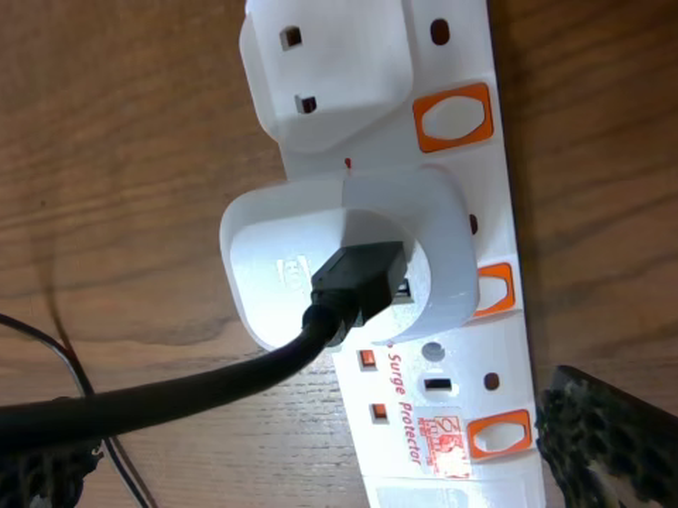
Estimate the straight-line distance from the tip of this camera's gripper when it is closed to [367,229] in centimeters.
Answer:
4.6

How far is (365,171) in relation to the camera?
12.1 cm

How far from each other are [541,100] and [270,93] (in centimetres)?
8.4

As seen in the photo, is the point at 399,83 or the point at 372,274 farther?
the point at 399,83

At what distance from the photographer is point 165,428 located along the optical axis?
233 mm

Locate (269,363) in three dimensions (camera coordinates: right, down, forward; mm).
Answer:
(-10, 16, 64)

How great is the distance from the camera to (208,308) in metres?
0.20

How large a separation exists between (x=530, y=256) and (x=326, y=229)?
0.09 meters

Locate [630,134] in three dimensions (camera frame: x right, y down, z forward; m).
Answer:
(0.088, -0.036, 0.146)

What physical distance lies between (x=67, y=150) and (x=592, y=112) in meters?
0.20

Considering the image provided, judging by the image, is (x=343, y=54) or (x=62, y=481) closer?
(x=62, y=481)

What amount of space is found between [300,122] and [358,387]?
0.10 meters

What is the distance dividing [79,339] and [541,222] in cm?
22.0

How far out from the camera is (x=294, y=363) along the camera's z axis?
6.8cm

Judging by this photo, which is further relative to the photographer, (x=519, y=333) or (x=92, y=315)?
(x=92, y=315)

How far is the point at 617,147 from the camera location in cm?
14.8

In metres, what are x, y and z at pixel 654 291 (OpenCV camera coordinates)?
(0.103, 0.012, 0.160)

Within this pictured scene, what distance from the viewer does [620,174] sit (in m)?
0.15

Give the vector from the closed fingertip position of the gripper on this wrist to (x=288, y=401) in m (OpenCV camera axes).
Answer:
(-0.014, 0.033, 0.114)

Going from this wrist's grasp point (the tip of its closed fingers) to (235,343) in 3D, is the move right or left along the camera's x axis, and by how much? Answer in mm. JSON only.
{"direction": "left", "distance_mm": 38}

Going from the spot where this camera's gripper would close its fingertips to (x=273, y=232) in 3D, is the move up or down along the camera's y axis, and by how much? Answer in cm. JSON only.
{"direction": "up", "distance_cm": 4.0}

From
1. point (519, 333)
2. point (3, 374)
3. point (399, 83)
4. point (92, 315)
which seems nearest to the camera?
point (399, 83)

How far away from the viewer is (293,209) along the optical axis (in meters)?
0.12

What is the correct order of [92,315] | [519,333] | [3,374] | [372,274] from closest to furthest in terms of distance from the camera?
[372,274]
[519,333]
[92,315]
[3,374]

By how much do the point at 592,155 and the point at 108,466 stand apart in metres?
0.28

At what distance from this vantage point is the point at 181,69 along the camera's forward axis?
0.551 feet

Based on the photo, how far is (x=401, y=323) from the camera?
4.58 inches
